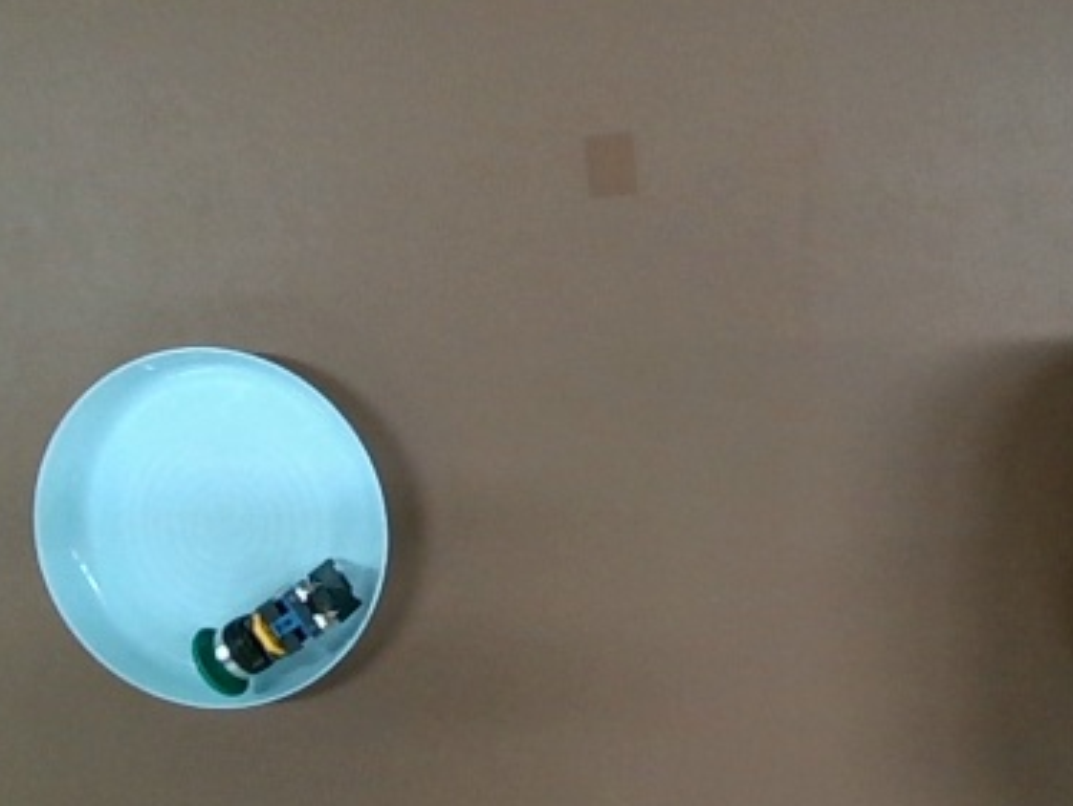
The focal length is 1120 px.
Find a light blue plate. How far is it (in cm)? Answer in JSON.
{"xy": [205, 474], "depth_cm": 57.0}
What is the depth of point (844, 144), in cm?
52.7
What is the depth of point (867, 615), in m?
0.552
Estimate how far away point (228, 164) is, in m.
0.552
